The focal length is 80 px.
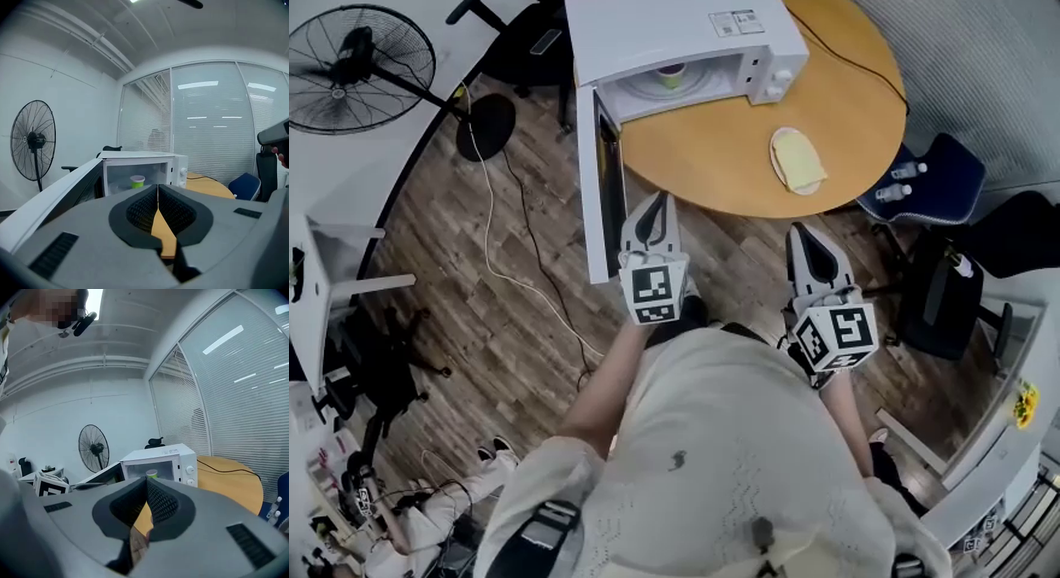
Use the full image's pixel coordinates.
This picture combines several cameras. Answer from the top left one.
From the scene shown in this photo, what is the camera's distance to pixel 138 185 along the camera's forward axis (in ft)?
1.331

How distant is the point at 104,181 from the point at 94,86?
1.986m

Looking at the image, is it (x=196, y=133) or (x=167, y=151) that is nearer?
(x=196, y=133)

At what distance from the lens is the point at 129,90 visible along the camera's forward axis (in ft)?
5.681

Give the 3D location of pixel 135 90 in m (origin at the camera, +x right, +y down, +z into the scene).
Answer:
(-0.207, -1.122, 1.613)

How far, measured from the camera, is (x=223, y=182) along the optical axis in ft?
2.399

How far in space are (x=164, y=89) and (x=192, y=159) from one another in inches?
47.01

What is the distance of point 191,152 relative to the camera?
995 millimetres

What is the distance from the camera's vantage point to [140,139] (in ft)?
4.797

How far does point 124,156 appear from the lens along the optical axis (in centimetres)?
35.7

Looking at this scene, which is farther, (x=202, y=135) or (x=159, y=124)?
(x=159, y=124)

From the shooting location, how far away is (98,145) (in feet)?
5.353

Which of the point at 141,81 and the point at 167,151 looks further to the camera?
the point at 141,81

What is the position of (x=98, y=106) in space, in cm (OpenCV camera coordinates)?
(-96.4, -77.4, 160.1)

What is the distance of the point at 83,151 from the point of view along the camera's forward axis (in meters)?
1.394

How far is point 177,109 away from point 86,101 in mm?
1636

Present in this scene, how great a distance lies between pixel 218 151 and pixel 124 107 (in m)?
1.869
